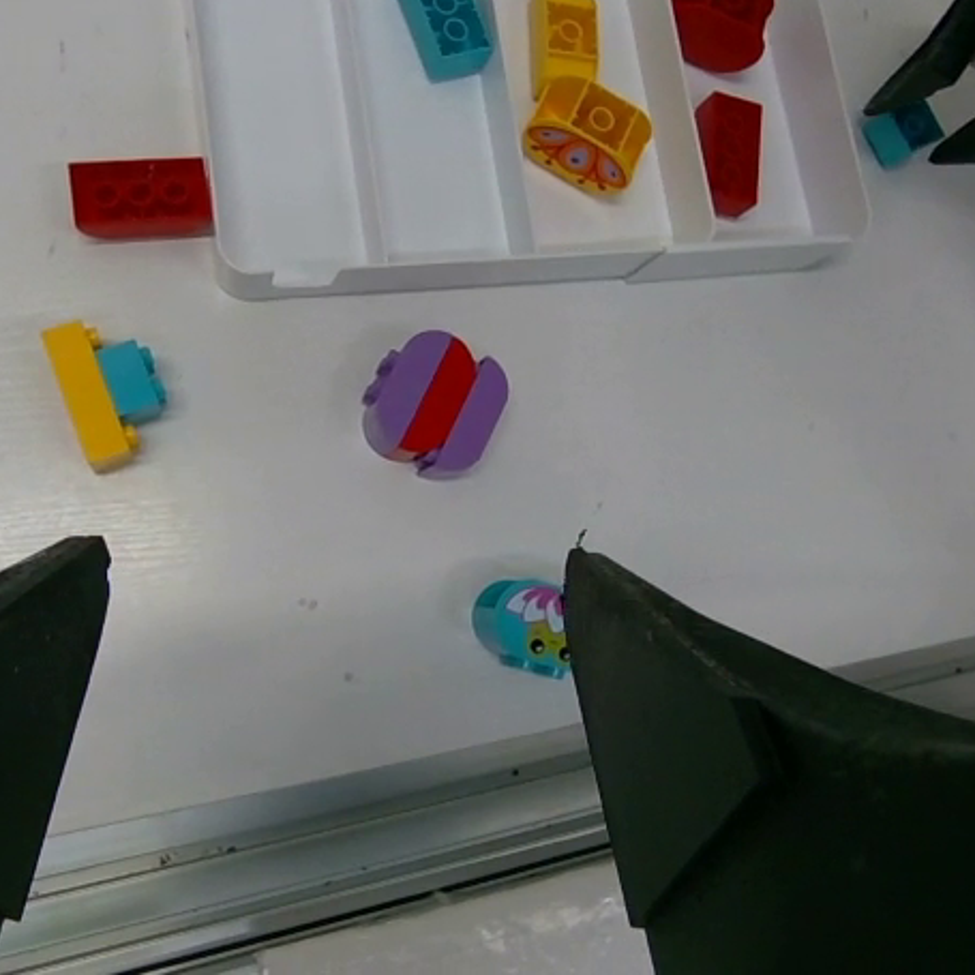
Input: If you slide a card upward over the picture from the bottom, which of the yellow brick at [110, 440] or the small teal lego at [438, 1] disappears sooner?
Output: the yellow brick
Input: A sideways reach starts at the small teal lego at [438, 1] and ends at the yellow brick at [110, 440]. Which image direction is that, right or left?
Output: left
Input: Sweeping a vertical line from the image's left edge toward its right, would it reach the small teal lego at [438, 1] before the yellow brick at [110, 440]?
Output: no
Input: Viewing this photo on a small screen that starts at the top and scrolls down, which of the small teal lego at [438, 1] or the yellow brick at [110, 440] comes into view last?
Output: the yellow brick
